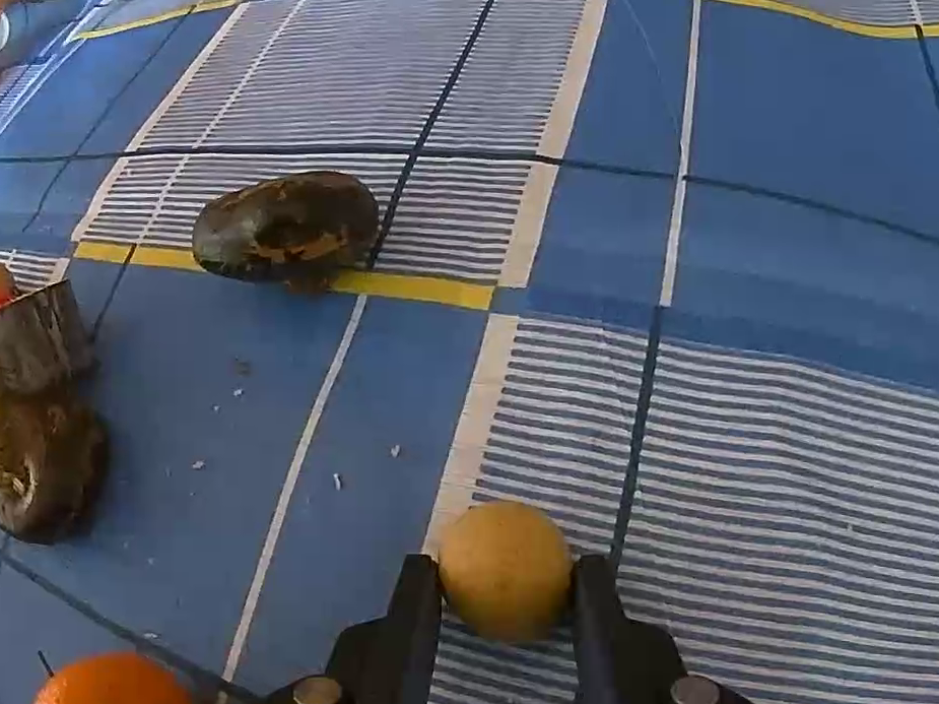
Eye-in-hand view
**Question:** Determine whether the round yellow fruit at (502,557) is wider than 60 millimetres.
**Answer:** No

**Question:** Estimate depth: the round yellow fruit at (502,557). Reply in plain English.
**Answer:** Relative to the camera, the round yellow fruit at (502,557) sits at a depth of 11.0 centimetres.

